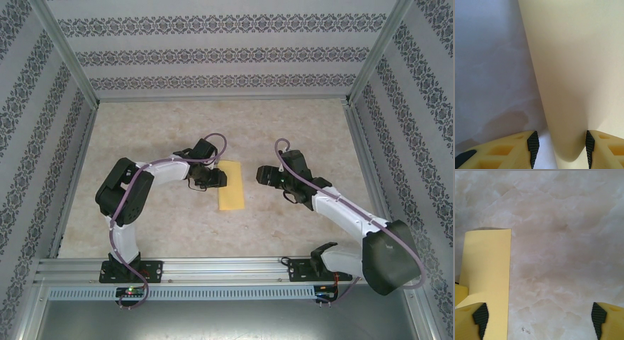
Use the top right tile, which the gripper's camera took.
In the wrist camera image, what side-to-side and up-down translation aligns the tool tip with the paper at (590, 70)? Report lengths in mm.
right: 21 mm / up: 38 mm
Please estimate how far the paper at (590, 70) lies ahead of the gripper tips along its pointing axis. Report lengths in mm.
roughly 25 mm
